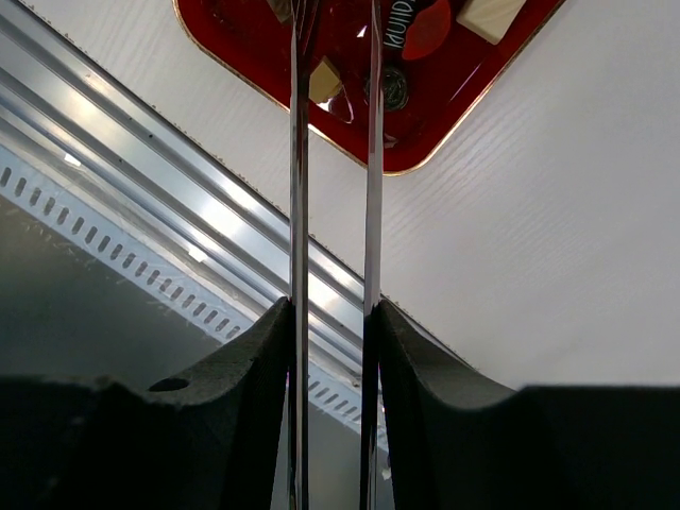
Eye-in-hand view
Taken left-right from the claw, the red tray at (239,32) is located 5.6 cm to the left.
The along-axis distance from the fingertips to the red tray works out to 16.5 cm.
